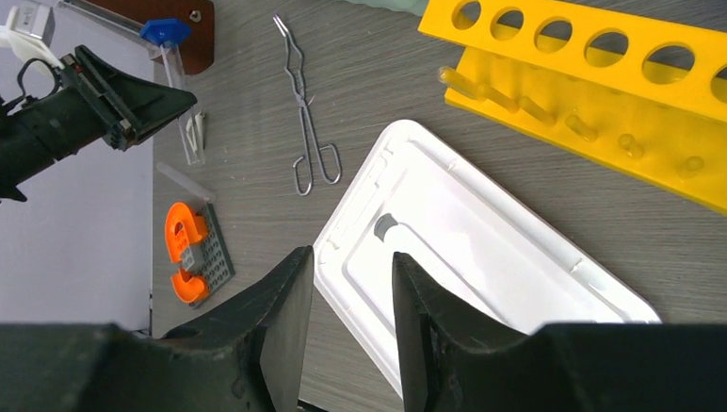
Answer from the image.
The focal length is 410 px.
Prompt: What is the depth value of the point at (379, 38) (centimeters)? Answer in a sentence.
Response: Relative to the camera, the point at (379, 38) sits at a depth of 44.3 centimeters.

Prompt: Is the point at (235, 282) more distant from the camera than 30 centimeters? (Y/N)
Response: Y

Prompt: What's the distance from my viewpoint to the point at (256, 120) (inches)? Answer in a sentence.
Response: The point at (256, 120) lies at roughly 22.6 inches from the camera.

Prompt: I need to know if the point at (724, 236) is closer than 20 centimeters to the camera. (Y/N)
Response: N

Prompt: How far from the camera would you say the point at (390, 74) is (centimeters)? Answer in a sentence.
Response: The point at (390, 74) is at a depth of 43.4 centimeters.

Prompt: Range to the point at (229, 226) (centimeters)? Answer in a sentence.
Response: From the lens, the point at (229, 226) is about 61.2 centimeters away.

